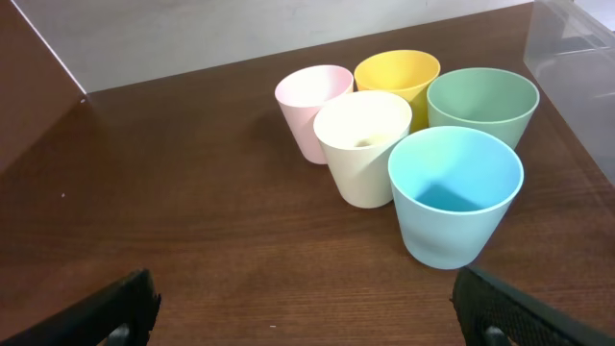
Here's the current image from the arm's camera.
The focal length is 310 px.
(1) Is the surface at (x=122, y=238) or is the surface at (x=422, y=244) the farther one from the camera?
Solution: the surface at (x=122, y=238)
(2) State how much farther from the camera the surface at (x=248, y=51) is than the surface at (x=442, y=280). Measure in mm.
Solution: 374 mm
(3) distance from camera to the surface at (x=478, y=151), in mm?
Solution: 212 mm
(4) what is distance of the surface at (x=14, y=233) to the camera
Measure in mm.
Solution: 378 mm
(5) How far is it from the surface at (x=248, y=51) over to the surface at (x=110, y=151), in mm?
Solution: 302 mm
(6) Checking: how far is the surface at (x=110, y=151) from my camera right now, in mm?
Solution: 470 mm
(7) Tell me the distance between the surface at (x=422, y=244) and the surface at (x=14, y=233). Measure in mm.
Solution: 468 mm
